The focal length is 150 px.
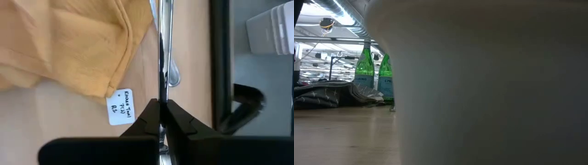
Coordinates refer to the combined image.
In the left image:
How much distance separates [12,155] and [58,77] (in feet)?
0.407

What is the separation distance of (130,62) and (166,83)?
112 mm

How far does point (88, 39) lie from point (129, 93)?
82 millimetres

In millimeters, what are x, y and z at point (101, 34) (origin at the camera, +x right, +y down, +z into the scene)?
(-49, -54, 168)

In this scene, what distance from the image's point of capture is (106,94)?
180 millimetres

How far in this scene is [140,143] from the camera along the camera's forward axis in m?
0.035

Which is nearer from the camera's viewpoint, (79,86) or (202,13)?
(79,86)

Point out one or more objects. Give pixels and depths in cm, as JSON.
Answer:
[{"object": "white label", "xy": [122, 108], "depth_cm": 19.7}]

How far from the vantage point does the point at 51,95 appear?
18.8 cm

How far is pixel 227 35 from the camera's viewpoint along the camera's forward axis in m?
0.204

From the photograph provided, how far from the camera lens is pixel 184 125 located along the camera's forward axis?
0.068m

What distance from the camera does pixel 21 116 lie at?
18.5 centimetres

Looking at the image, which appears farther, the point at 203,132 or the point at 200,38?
the point at 200,38

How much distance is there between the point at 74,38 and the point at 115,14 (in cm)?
5.3

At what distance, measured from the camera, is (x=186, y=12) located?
205 millimetres

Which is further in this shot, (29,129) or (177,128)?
(29,129)

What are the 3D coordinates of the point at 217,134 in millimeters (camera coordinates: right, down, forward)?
(30, 22, 62)

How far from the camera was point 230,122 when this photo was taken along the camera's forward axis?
19.1cm
